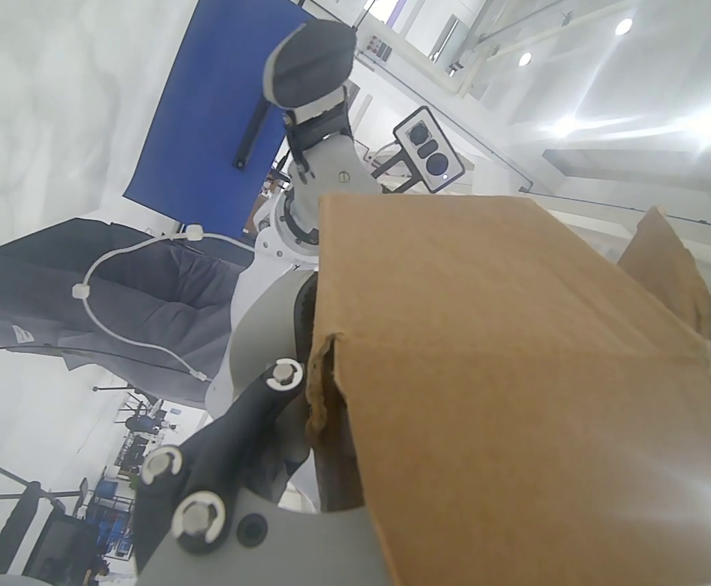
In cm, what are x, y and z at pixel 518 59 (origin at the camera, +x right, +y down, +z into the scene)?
(270.1, -385.2, 554.6)

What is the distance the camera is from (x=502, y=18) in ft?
17.603

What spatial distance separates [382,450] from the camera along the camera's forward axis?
0.200 feet

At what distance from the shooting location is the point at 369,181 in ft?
0.813

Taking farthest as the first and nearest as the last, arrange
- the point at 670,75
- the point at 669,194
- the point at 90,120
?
the point at 669,194 > the point at 670,75 > the point at 90,120

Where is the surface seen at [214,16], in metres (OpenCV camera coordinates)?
(-0.206, -0.409, 0.458)

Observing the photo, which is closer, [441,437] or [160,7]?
[441,437]

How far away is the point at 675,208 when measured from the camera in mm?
4049

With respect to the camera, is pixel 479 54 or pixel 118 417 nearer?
pixel 118 417

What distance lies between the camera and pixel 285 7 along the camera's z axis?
0.501m

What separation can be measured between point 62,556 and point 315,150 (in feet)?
8.540

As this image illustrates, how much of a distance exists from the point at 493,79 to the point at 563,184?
7.839ft

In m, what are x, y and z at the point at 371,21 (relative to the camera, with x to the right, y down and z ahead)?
(0.259, -4.173, 5.032)

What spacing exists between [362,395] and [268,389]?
0.082ft

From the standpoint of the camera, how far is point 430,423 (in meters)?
0.064

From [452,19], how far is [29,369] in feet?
24.625

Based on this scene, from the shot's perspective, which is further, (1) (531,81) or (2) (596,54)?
(1) (531,81)

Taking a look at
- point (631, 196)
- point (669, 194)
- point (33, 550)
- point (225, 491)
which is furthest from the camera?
point (631, 196)

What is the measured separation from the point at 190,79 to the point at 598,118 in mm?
5851

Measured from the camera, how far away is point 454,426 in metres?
0.064

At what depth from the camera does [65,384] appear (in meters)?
2.351

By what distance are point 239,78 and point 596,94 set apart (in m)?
5.821

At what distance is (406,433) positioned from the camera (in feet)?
0.207
